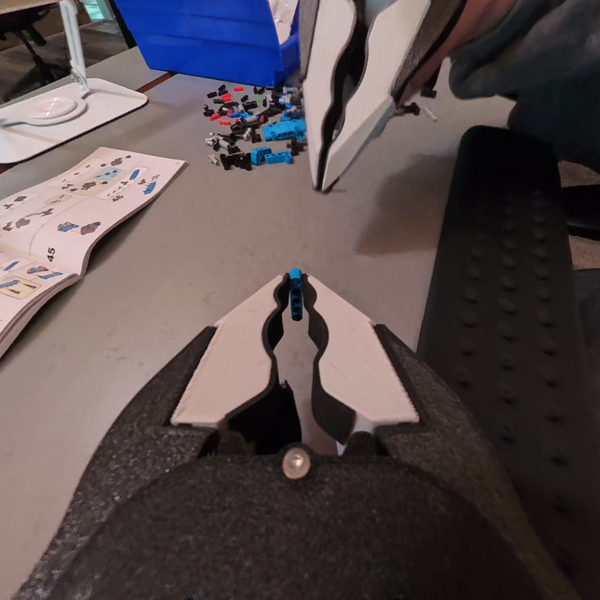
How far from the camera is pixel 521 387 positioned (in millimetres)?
152

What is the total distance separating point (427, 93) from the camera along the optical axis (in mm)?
397

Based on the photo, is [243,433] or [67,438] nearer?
[243,433]

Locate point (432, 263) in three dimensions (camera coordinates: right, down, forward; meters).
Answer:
(0.120, -0.033, 0.228)

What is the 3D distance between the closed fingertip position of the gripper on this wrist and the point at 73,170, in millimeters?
338

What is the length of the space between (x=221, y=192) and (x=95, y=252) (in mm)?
137

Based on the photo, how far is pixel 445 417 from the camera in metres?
0.064

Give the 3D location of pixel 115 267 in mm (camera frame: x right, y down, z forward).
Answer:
(-167, -30, 228)

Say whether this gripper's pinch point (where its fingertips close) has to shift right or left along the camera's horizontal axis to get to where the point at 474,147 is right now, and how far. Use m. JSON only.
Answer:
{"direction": "right", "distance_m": 0.204}

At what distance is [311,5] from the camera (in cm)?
14.8

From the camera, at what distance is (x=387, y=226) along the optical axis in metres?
0.253

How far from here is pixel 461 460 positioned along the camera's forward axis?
5.6 cm

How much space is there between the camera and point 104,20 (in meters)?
2.869

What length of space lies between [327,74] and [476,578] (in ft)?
0.702

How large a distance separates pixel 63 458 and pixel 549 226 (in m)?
0.403

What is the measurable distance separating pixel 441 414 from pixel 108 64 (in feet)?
2.481

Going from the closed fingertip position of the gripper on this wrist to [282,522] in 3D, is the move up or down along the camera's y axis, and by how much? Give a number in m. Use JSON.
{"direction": "down", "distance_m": 0.053}

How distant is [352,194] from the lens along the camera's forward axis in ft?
0.917

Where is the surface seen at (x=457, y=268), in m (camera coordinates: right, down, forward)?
(0.127, -0.025, 0.203)

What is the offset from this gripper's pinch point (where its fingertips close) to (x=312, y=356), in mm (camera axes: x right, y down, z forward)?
(9, 56, 32)

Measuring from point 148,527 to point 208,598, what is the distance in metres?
0.015

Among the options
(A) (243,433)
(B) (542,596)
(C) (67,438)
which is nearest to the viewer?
(B) (542,596)

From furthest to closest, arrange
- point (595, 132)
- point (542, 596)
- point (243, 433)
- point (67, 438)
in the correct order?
1. point (595, 132)
2. point (67, 438)
3. point (243, 433)
4. point (542, 596)

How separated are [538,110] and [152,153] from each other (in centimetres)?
43.1

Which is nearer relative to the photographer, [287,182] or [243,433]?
[243,433]

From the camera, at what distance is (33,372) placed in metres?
0.179
